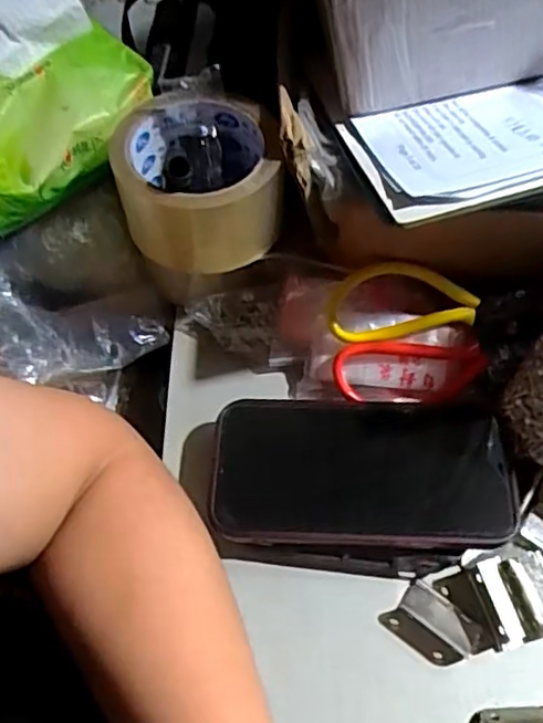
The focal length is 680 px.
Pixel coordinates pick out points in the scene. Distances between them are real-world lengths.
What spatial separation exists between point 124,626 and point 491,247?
26.8cm

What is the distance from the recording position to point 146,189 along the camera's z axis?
0.35 meters

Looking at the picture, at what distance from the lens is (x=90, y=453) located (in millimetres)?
316

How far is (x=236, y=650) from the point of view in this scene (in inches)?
11.49

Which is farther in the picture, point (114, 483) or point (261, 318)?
point (261, 318)

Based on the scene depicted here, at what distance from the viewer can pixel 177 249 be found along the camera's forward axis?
1.268 feet

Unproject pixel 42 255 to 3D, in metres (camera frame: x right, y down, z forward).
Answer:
(-0.148, -0.068, 0.444)

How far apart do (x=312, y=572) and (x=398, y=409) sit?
0.334 feet

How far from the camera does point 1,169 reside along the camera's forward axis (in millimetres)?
394

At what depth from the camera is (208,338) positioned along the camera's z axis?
438 mm

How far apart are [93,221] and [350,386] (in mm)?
201

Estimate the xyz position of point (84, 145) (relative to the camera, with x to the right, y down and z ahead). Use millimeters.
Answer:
(-111, -128, 407)

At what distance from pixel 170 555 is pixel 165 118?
24.7 cm

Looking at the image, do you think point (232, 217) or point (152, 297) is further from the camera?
point (152, 297)

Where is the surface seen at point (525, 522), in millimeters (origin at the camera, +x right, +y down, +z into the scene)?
(140, 89, 370)

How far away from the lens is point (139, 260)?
44.5 cm

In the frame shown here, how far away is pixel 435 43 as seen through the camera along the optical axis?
35.3 centimetres

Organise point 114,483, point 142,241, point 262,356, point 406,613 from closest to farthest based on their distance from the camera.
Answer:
point 114,483, point 406,613, point 142,241, point 262,356

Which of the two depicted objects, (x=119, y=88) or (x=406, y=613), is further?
(x=119, y=88)

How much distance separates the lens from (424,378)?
0.40m

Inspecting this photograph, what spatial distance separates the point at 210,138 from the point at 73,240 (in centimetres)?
11.4

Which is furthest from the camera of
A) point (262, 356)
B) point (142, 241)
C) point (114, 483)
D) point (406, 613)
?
point (262, 356)

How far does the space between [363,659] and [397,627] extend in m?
0.02
